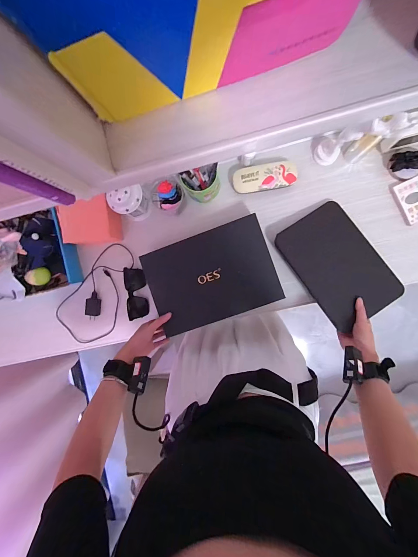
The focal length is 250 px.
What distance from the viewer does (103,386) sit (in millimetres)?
460

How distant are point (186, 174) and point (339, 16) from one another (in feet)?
1.517

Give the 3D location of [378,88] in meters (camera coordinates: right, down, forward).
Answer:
(0.098, -0.111, 0.144)

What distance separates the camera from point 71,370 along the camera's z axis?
137.2cm

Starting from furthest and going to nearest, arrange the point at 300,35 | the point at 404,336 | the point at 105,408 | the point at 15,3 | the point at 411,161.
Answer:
the point at 404,336
the point at 411,161
the point at 105,408
the point at 300,35
the point at 15,3

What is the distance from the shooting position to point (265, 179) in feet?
1.964

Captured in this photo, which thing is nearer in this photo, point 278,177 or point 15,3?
point 15,3

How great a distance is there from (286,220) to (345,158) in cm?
20.8

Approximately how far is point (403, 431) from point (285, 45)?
0.499 m

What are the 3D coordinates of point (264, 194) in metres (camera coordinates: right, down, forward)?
(0.142, -0.216, 0.636)

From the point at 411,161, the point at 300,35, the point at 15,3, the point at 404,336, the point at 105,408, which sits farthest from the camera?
the point at 404,336

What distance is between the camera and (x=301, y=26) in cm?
12.2

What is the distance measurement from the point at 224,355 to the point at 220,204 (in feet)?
1.249

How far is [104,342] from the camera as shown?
27.34 inches

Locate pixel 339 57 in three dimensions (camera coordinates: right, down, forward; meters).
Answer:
(0.076, -0.129, 0.144)

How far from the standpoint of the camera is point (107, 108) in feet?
0.467

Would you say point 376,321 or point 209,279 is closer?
point 209,279

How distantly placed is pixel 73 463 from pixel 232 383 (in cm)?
26.3

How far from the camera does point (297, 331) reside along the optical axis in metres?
1.382

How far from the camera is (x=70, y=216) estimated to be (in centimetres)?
58.4

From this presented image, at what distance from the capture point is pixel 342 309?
572mm

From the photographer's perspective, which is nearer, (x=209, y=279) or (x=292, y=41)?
(x=292, y=41)

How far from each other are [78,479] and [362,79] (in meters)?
0.507
